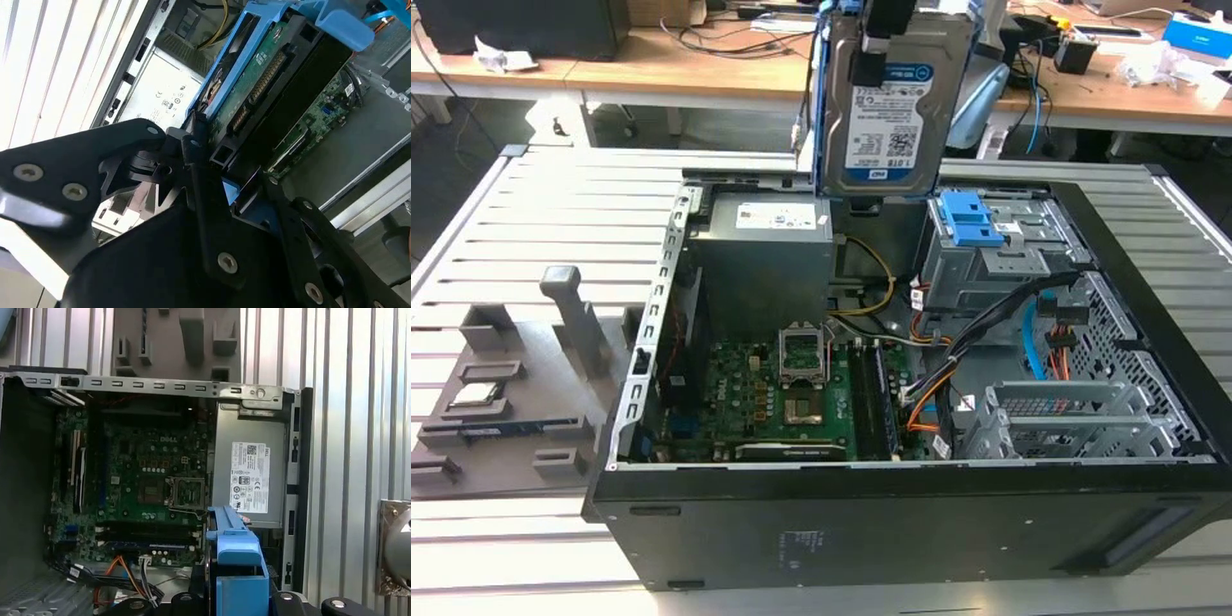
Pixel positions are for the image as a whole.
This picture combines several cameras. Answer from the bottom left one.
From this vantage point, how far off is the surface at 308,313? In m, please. From the lens, the surface at 308,313 is about 0.489 metres away.
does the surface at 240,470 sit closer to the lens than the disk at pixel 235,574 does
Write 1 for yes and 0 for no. 0
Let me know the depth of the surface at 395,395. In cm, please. Seen from the camera, the surface at 395,395 lies at a depth of 48.1 centimetres.
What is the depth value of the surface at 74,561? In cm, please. The surface at 74,561 appears at a camera distance of 44.2 centimetres.
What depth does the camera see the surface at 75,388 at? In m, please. In this image, the depth of the surface at 75,388 is roughly 0.304 metres.
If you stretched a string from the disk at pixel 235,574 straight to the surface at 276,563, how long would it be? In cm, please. The Euclidean distance from the disk at pixel 235,574 to the surface at 276,563 measures 21.5 centimetres.
